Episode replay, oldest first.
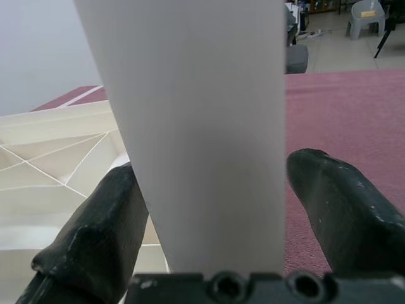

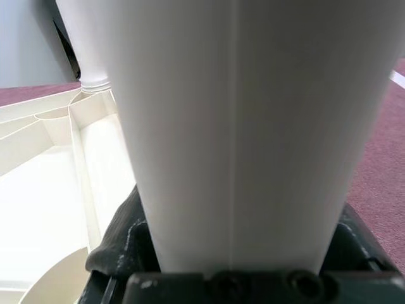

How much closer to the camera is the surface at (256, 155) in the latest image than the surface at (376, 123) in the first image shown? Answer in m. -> 0.246
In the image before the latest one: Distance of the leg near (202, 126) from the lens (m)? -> 0.059
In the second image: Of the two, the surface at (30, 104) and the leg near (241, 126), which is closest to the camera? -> leg near (241, 126)
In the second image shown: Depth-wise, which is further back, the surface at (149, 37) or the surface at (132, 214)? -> surface at (132, 214)
